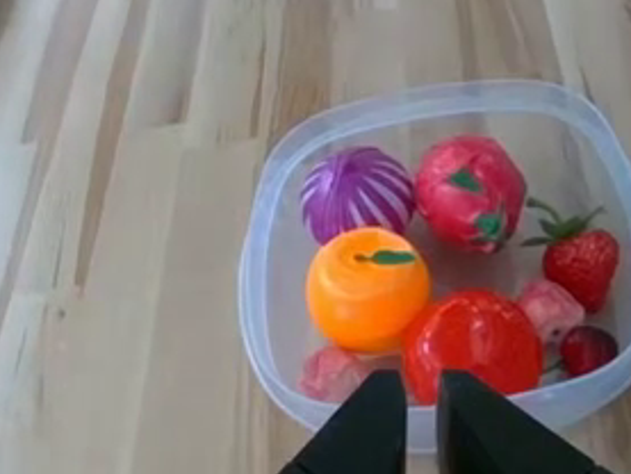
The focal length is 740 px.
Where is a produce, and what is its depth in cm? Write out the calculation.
Position in the image: (468, 178)
Edges: (454, 243), (484, 138)
Apparent size = √((484 − 454)² + (243 − 138)²) = 109 px
True size ≈ 4.7 cm
Distance = focal length × true size ÷ apparent size = 740 × 4.7 ÷ 109 = 31.9 cm
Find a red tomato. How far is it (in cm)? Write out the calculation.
Position in the image: (468, 333)
Edges: (403, 351), (537, 336)
Apparent size = √((537 − 403)² + (351 − 336)²) = 135 px
True size ≈ 5.2 cm
Distance = focal length × true size ÷ apparent size = 740 × 5.2 ÷ 135 = 28.5 cm
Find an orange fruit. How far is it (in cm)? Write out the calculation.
Position in the image: (367, 285)
Edges: (331, 341), (398, 235)
Apparent size = √((398 − 331)² + (341 − 235)²) = 125 px
True size ≈ 5.1 cm
Distance = focal length × true size ÷ apparent size = 740 × 5.1 ÷ 125 = 30.2 cm
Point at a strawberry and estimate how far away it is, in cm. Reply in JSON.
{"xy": [591, 345], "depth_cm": 29.2}
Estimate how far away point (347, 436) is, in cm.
8.2
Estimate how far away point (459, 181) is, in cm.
30.3
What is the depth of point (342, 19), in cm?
48.0
